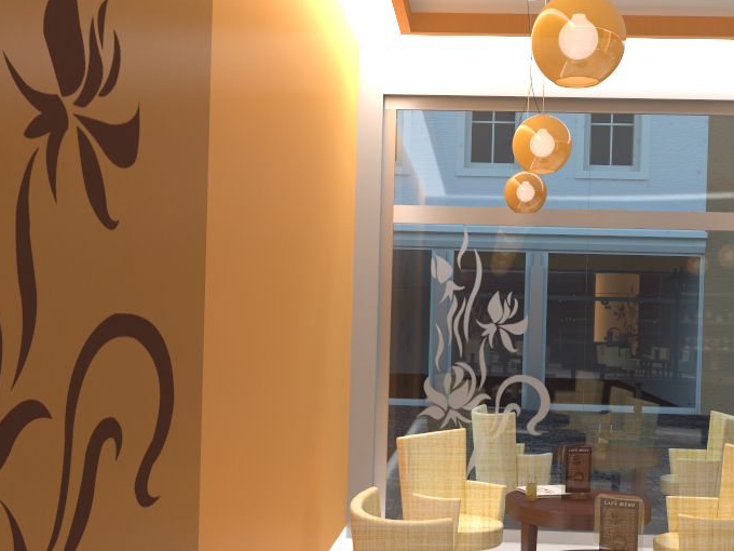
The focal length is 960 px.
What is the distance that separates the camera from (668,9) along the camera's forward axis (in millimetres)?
6798

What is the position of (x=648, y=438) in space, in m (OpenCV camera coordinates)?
(2.20, 1.27, 7.32)

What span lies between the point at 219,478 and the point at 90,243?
155 centimetres

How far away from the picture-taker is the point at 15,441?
2.16 meters

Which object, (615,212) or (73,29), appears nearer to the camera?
(73,29)

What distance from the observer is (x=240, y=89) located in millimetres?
4041

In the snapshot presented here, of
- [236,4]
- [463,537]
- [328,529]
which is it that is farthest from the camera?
[328,529]

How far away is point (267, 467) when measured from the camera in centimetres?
466

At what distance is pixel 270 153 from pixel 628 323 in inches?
152

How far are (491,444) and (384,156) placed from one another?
244 cm

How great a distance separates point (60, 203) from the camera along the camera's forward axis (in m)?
2.38

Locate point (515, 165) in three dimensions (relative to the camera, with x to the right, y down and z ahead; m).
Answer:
(1.17, -0.86, 7.55)

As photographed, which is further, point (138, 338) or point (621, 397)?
point (621, 397)

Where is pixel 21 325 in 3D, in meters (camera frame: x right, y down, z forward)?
(-0.76, 0.11, 2.18)

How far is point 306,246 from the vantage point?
5.56 metres

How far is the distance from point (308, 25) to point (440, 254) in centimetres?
259

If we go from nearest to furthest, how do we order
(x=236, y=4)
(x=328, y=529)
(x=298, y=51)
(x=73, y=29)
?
(x=73, y=29) < (x=236, y=4) < (x=298, y=51) < (x=328, y=529)

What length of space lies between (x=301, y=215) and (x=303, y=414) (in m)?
1.16

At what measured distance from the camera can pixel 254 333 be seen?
14.3ft

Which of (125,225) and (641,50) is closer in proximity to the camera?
(125,225)

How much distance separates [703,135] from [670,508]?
310 cm

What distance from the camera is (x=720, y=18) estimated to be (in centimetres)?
689

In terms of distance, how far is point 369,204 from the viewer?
7582 mm
